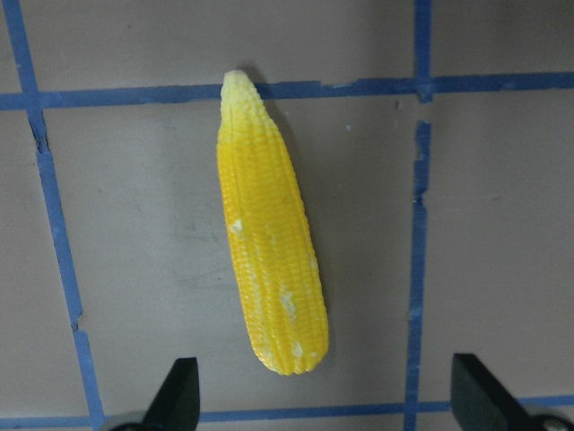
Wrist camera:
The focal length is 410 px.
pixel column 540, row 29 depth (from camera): 22.8 cm.
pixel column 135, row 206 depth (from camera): 25.0 cm.
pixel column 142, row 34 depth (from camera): 22.2 cm.
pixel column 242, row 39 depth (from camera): 22.4 cm.
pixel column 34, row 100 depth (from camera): 23.2 cm.
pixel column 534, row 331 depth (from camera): 28.4 cm.
